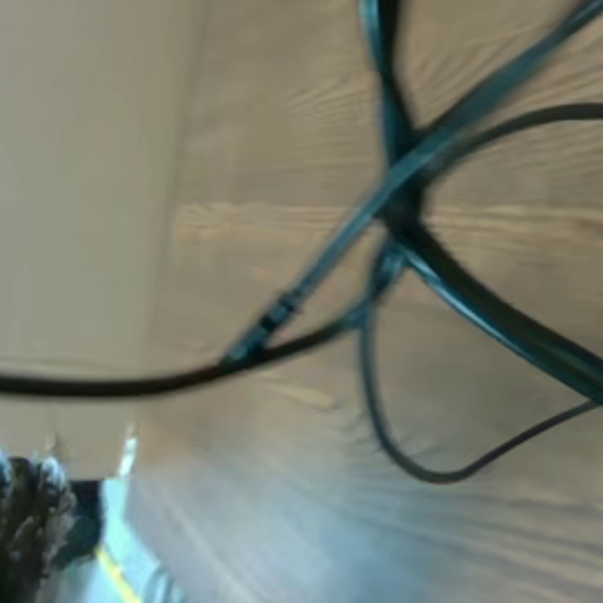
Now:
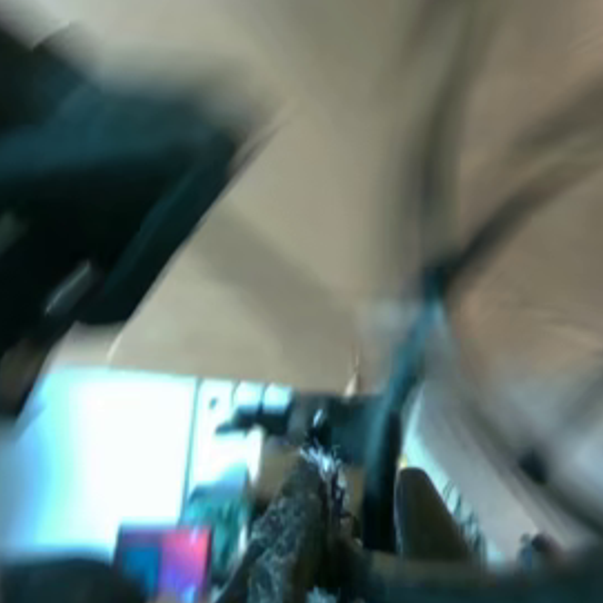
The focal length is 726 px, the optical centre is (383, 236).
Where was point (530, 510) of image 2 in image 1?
[254, 589]
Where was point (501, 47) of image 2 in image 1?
[226, 99]
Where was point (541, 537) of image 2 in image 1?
out of view
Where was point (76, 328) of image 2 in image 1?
moved
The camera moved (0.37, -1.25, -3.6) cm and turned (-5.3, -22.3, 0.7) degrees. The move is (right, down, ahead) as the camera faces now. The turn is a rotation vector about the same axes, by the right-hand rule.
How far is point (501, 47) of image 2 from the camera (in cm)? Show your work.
Same point in image 1: (226, 99)
Lens distortion: small
Without the rotation = (226, 99) rotated by (5.3, 22.3, -0.7) degrees = (510, 29)
Disparity in y = 29 - 47 = -18 px
Pixels from centre = 29 - 236 = -207 px
Depth = (focal length * move down - pixels from centre * move ahead) / disparity = (726 * (-1.25) - (-207) * (-3.6)) / (-18) = (-907.5 - 745.2) / (-18) = -1652.7 / (-18) = 91.8 cm
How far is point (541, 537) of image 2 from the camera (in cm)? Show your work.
Same point in image 1: out of view, so can't triangulate
Estimated depth ≈ 67.7 cm
